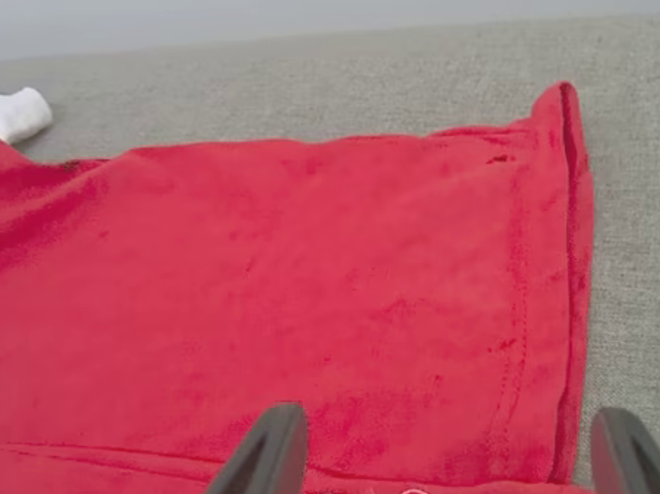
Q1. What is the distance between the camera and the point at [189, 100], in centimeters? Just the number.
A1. 35.4

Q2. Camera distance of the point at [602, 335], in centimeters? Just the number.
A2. 20.0

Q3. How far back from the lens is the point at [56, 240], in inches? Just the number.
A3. 12.0

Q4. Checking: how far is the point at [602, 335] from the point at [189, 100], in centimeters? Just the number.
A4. 22.9

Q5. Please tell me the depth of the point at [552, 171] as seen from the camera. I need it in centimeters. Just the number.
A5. 23.1

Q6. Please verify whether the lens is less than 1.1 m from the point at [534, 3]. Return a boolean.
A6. true

